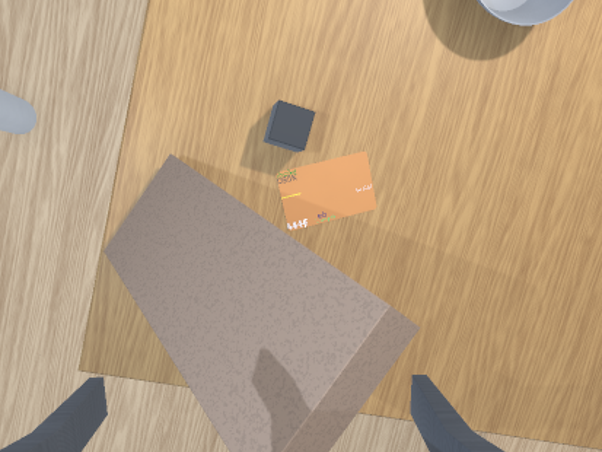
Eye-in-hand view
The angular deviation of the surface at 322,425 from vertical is 59 degrees.
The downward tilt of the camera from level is 76 degrees.
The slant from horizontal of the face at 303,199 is 0 degrees.
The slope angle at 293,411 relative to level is 59 degrees.
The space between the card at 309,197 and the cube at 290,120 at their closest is 1.3 cm.
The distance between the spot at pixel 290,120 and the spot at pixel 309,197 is 7.4 cm.
